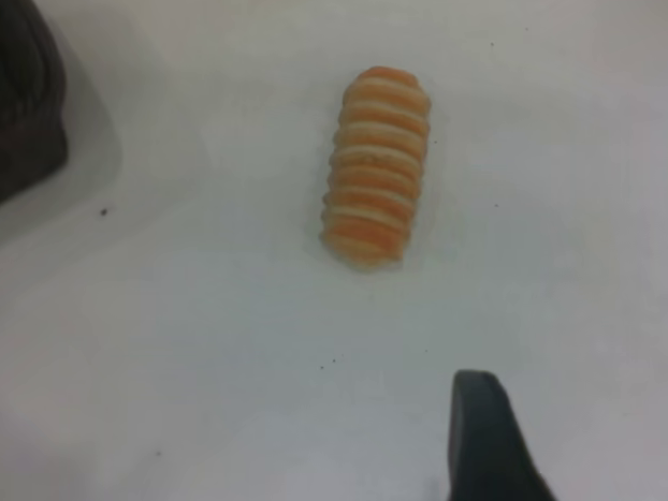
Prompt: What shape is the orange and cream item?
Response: Oblong with rounded ends

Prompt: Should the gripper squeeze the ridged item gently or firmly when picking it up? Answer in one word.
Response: Gently

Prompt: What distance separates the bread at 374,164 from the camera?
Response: 16.7 inches.

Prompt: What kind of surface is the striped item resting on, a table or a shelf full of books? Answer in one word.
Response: Table

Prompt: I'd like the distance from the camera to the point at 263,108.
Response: 19.4 inches.

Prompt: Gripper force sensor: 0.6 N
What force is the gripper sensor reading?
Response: The gripper force sensor reads 0.6 N.

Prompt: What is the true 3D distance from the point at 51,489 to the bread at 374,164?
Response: 11.1 inches.

